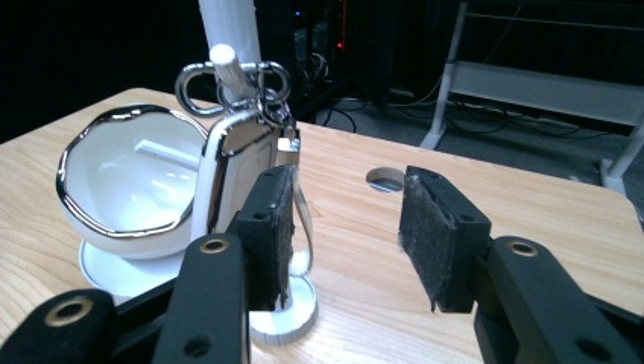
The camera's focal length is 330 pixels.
(1) How far are the point at 533,163 and the point at 25,202 from each other, in millimetres? No need to be exact.
Solution: 1763
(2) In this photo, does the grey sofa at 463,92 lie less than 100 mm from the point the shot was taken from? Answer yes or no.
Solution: No grey sofa visible
